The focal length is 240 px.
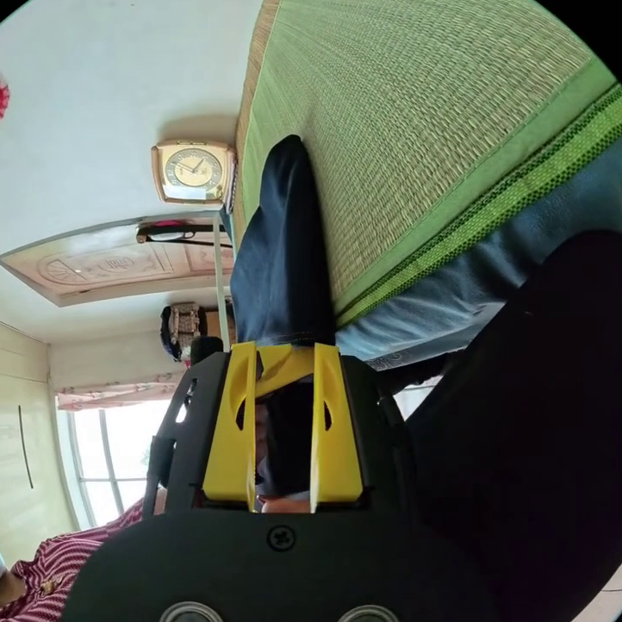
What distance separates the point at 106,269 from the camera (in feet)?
6.41

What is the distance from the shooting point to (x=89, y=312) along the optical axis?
7.969ft

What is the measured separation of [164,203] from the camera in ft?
4.85

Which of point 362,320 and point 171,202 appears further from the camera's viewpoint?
point 171,202

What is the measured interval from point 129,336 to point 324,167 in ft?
13.93

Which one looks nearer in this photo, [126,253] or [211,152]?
[211,152]

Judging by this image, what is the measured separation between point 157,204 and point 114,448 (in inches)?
169.21

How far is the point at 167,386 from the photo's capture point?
3.29 m

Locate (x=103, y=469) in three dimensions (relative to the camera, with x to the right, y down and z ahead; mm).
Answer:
(-3826, 2774, 2759)

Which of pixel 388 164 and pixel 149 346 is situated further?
pixel 149 346

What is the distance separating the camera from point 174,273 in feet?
8.25

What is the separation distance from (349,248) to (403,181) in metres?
0.11

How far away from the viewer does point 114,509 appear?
2539mm

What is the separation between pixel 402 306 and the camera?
25.0 cm

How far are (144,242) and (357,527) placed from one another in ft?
7.15

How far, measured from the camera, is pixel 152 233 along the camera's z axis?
5.237 ft

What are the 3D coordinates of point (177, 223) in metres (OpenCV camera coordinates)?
(-1.010, -0.716, 1.664)

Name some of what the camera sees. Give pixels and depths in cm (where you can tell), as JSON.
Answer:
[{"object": "blue sheet", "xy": [469, 285], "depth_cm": 18.6}, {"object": "mat", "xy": [426, 104]}, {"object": "pants", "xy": [284, 251], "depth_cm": 35.8}]
